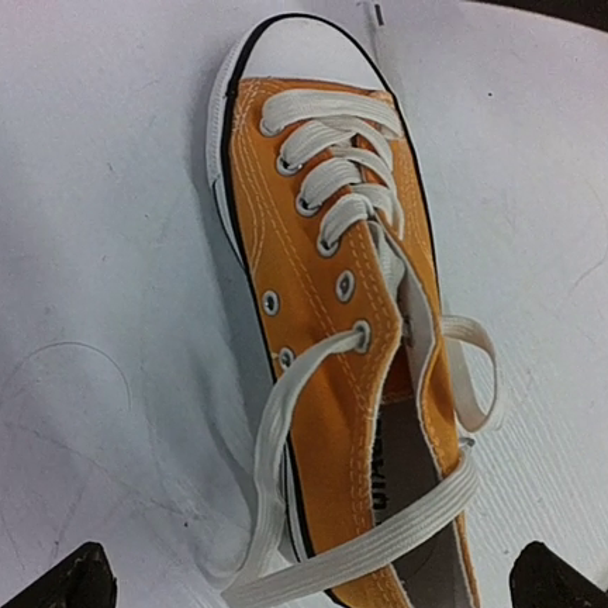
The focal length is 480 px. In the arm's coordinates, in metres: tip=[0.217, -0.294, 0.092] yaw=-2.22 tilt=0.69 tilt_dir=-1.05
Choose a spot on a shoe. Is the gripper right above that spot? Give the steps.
Shoe: at (365, 472)
Where the gripper would land: (248, 499)
Error right in the image ~ 0.022 m
Error up in the image ~ 0.018 m
Image right, in the arm's axes = (cos(yaw), sin(yaw)) = (cos(-2.22), sin(-2.22)) = (-0.605, -0.797)
Image up, in the arm's axes = (-sin(yaw), cos(yaw)) = (0.797, -0.605)
Move = error right * image right + error up * image up = 0.022 * (-0.605, -0.797) + 0.018 * (0.797, -0.605) = (0.001, -0.028) m
Target = tip + move = (0.217, -0.294) + (0.001, -0.028) = (0.218, -0.322) m
Distance to move = sqrt(0.001**2 + (-0.028)**2) = 0.028 m
Lined up (within 0.02 m)? 0.028 >= 0.02, so no
